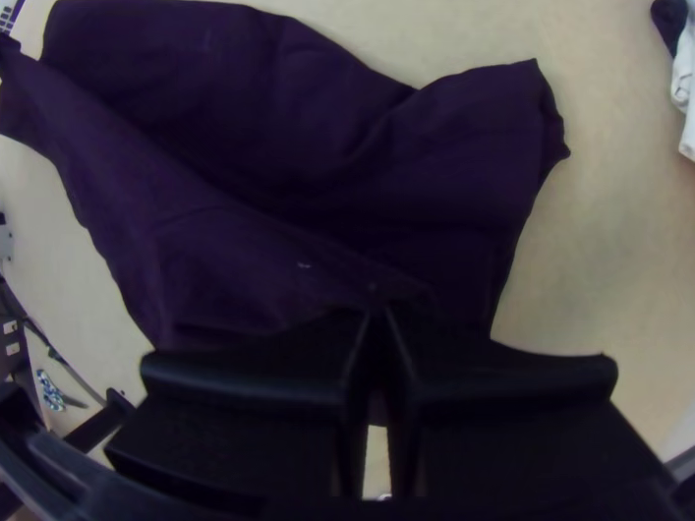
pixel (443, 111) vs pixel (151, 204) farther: pixel (151, 204)
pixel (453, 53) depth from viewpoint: 19.3cm
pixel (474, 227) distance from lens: 18.9cm
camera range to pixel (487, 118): 16.3cm
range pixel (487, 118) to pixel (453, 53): 7.2cm
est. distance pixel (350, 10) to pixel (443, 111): 11.8cm
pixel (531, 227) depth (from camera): 20.8cm
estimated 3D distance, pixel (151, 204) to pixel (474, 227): 20.6cm
